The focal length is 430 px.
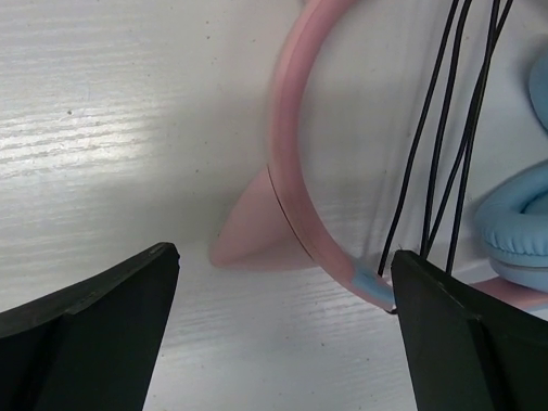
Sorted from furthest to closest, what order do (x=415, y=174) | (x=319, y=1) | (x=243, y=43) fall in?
1. (x=415, y=174)
2. (x=243, y=43)
3. (x=319, y=1)

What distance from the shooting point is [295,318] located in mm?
210

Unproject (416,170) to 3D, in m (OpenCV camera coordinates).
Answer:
(0.072, -0.018, 0.213)

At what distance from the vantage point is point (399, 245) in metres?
0.217

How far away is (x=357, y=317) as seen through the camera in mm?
217

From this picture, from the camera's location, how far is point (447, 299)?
0.303 feet

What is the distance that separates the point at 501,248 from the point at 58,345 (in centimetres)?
17.5

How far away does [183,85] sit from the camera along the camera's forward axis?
0.185 metres

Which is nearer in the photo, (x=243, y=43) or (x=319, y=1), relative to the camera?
(x=319, y=1)

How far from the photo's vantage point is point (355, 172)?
0.677ft

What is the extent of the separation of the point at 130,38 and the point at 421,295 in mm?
151

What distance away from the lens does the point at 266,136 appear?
195mm

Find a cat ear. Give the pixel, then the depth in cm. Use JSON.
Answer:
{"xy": [247, 236], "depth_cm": 20.0}

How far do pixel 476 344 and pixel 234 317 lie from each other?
0.142m

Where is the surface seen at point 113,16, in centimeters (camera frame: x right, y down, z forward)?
(-6.5, -7.6, 17.6)

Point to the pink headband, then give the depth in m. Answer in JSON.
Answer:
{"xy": [284, 150], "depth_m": 0.171}

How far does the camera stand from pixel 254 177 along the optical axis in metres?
0.197

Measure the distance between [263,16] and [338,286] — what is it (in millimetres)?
132

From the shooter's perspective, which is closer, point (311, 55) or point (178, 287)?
point (311, 55)

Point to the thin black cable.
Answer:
(445, 118)
